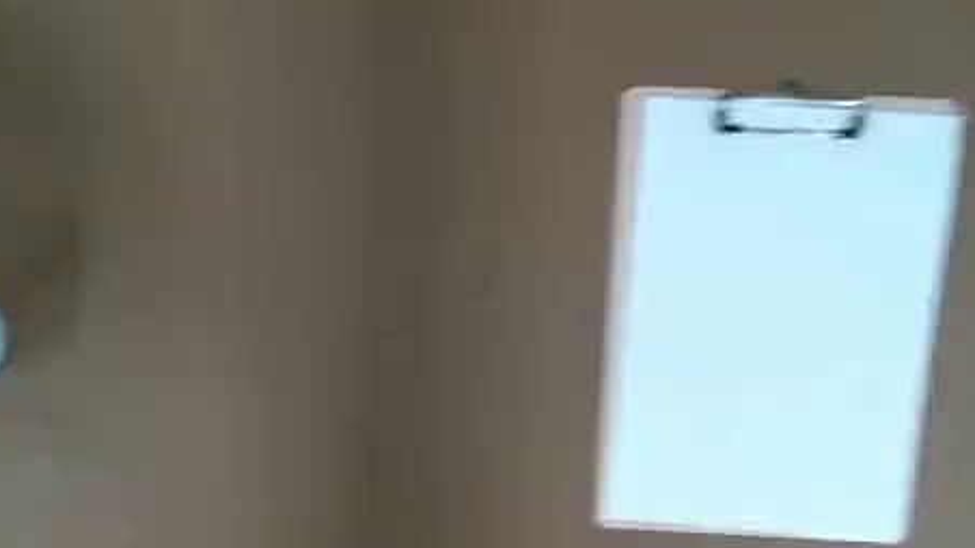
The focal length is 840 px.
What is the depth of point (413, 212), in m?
0.584
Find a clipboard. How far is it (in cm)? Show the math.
Location: (784, 218)
Edges: (763, 534), (795, 90)
Size in the image = sqrt((795 - 763)**2 + (534 - 90)**2) = 445 px
Physical size ~ 30.9 cm
Distance = focal length * physical size / size in the image = 840 * 30.9 / 445 = 58.3 cm
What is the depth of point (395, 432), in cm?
60.5
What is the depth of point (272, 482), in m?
0.615
